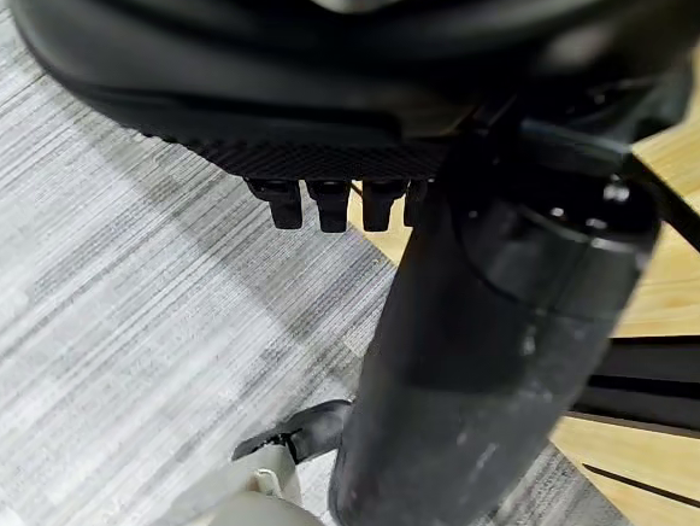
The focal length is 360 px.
1. What's the depth of the spot at (318,145) in this frame?
Approximately 67 mm
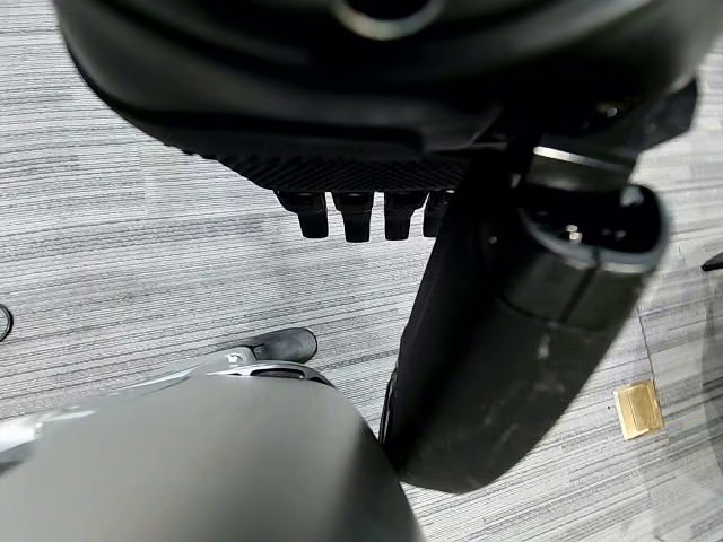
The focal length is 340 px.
2. What's the depth of the spot at (144,346) in this frame?
Approximately 536 mm
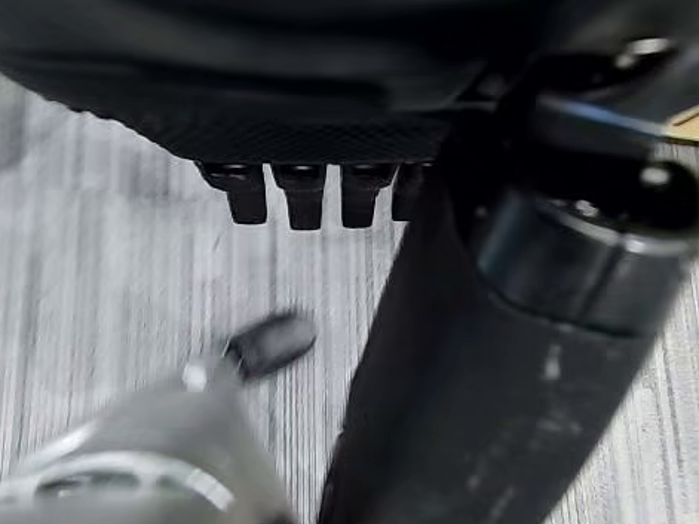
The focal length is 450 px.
3. What's the depth of the spot at (233,506) in this frame?
Approximately 104 mm
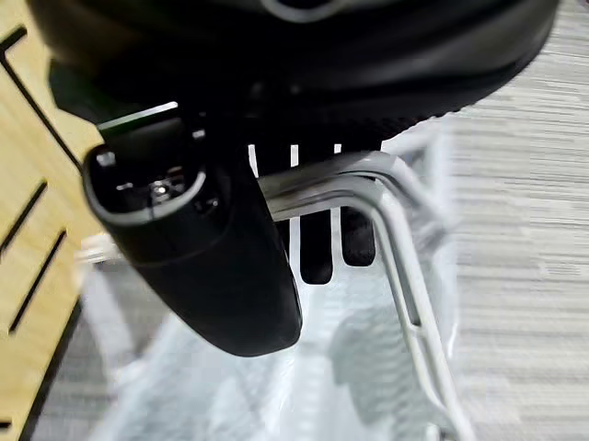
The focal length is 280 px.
4. What's the depth of the spot at (47,352) in this frame?
Approximately 496 mm
